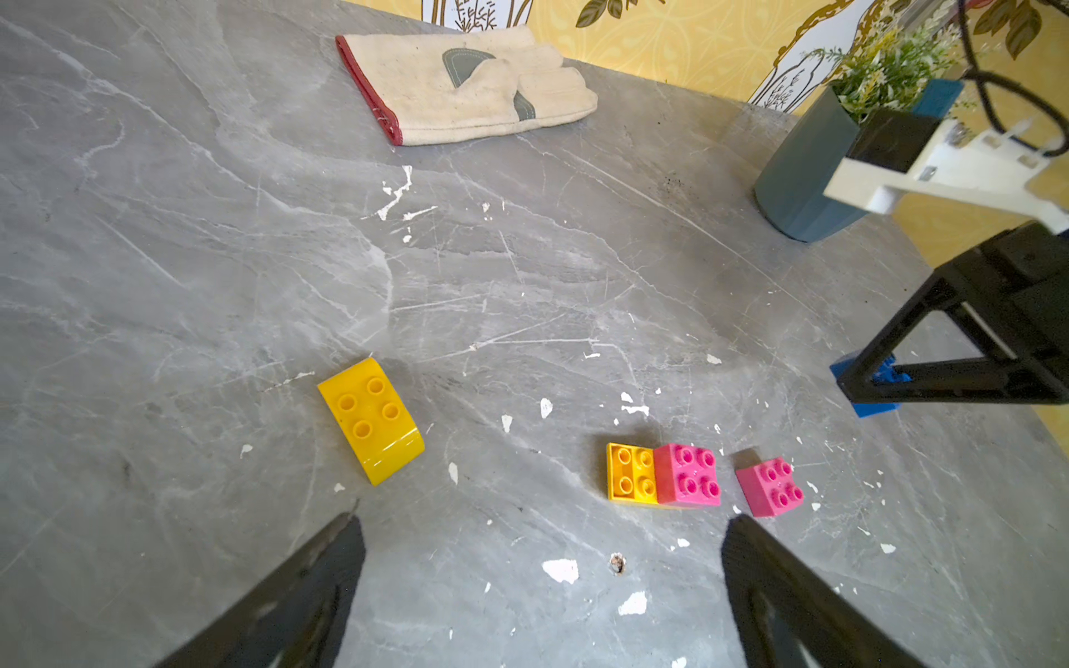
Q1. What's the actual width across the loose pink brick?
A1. The loose pink brick is roughly 1.4 in across.

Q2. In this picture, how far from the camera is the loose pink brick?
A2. Seen from the camera, the loose pink brick lies at a depth of 10.4 in.

